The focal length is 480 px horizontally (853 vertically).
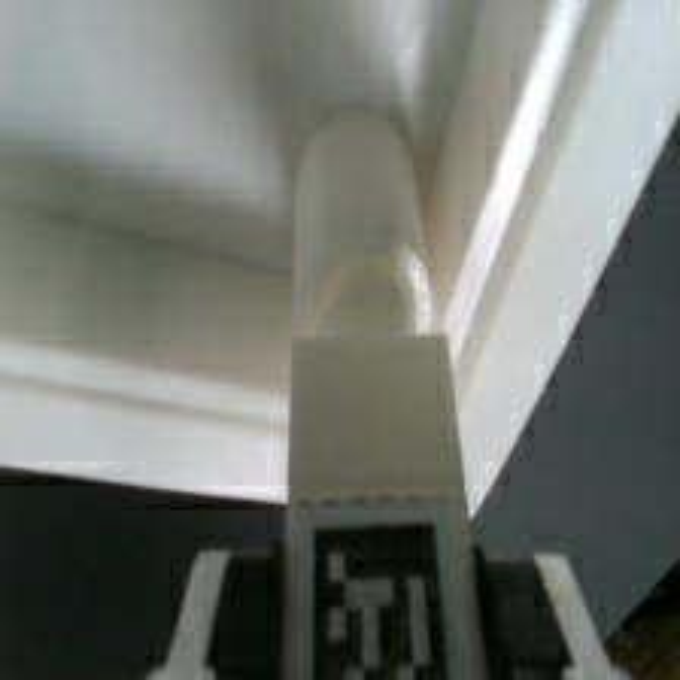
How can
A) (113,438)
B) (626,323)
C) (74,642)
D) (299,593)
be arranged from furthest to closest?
(74,642), (626,323), (113,438), (299,593)

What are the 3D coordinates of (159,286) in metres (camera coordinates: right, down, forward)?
(-0.049, -0.007, 0.126)

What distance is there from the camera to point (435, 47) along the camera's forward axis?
113mm

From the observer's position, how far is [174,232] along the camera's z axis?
0.130 meters

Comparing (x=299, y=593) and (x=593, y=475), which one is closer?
(x=299, y=593)

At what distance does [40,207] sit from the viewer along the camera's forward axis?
12.5cm

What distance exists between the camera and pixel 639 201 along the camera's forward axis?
141 millimetres

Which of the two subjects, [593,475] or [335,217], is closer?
[335,217]

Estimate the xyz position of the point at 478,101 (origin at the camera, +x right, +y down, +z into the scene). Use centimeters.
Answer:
(3.0, -2.9, 10.7)

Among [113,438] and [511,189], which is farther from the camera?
[113,438]

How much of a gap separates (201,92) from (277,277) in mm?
36

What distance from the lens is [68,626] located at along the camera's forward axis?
236 mm

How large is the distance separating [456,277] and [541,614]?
49 mm

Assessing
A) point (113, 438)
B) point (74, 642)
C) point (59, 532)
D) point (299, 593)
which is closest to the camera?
point (299, 593)

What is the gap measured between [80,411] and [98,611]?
13.8cm

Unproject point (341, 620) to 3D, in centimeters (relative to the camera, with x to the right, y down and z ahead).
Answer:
(0.0, 2.3, 7.0)

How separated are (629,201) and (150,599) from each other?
0.217 m

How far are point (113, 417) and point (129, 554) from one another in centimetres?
10.4

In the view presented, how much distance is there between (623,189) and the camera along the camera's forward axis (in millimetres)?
98

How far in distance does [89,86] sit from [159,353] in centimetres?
3.8

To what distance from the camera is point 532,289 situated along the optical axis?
4.30 inches

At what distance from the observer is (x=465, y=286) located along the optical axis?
0.360 ft

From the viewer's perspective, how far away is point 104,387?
0.117 meters
